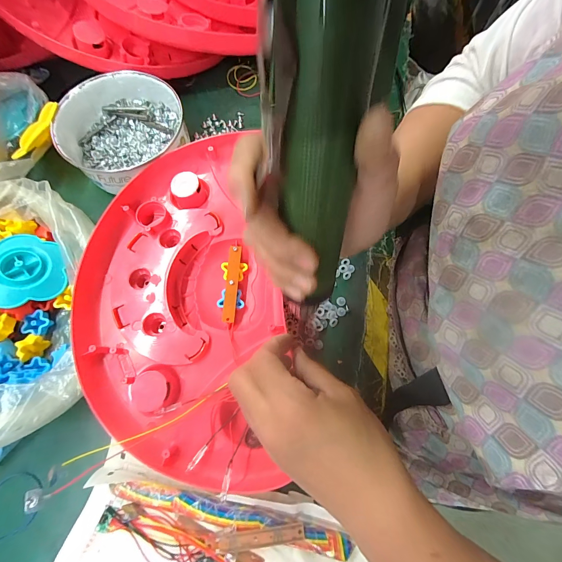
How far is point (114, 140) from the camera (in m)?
0.314
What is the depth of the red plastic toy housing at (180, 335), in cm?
28.6
